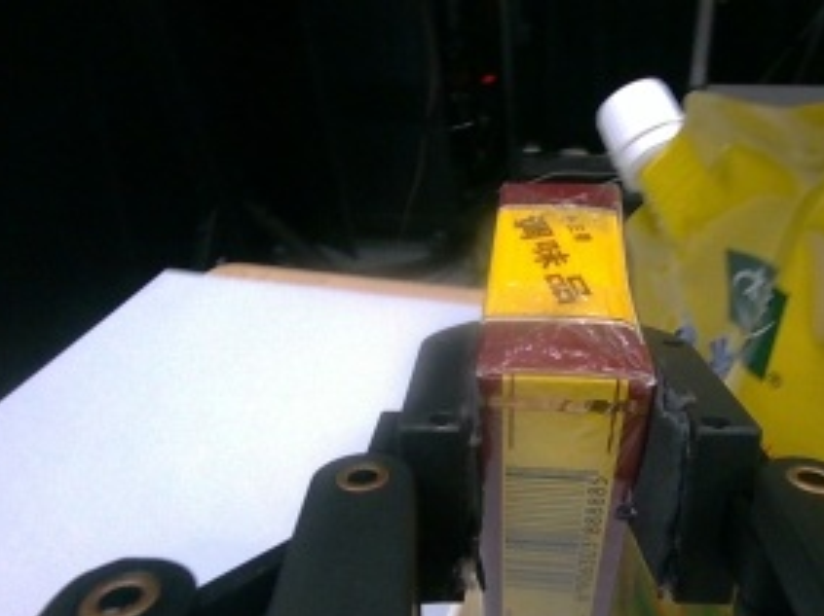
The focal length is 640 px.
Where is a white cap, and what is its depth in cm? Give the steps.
Location: (641, 112)
Edges: (612, 158), (662, 86)
Apparent span = √((662 − 612)² + (158 − 86)²) = 88 px
True span ≈ 2.2 cm
Distance = focal length × true span / apparent span = 640 × 2.2 / 88 = 16.0 cm
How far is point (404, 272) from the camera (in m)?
1.676
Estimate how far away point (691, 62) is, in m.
1.477
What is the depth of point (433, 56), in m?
1.311
